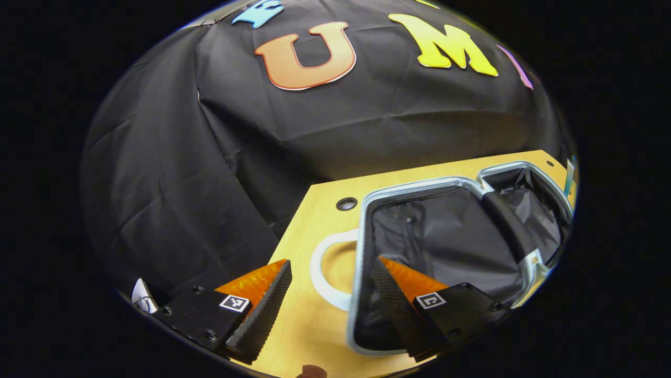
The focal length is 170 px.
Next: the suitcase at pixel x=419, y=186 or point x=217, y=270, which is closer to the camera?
the suitcase at pixel x=419, y=186

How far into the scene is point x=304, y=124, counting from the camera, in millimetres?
around 411 mm

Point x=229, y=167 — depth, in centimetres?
around 46.2 cm

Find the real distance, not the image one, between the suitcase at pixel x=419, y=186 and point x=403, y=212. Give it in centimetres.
around 5.5 cm

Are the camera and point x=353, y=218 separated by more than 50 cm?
no

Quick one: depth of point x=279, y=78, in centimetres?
around 34.9 cm

